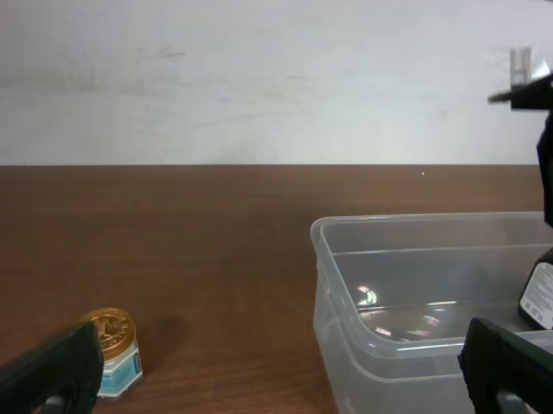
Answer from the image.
The distance from point [179, 330] to the small gold-lidded jar @ [113, 343] is three inches.
Straight-line distance, point [381, 274] to point [182, 208]: eleven inches.
From the viewpoint of this photo, the small gold-lidded jar @ [113, 343] is ten inches away.
A straight line from point [373, 116] to point [487, 40] would be nine inches long.
